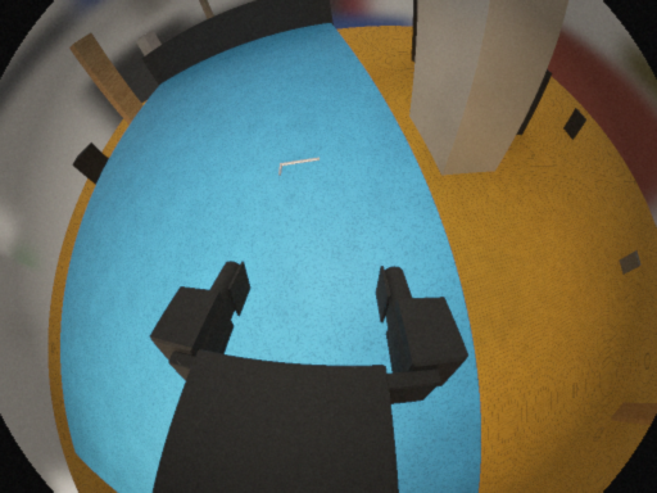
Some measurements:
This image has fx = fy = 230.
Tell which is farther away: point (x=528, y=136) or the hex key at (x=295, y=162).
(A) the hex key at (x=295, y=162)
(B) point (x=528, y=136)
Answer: B
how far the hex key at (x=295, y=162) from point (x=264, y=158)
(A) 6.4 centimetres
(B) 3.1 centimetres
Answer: A
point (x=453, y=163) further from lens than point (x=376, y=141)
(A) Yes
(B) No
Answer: A
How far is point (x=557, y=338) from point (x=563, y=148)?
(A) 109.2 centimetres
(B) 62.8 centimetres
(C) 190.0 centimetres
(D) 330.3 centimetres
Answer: C
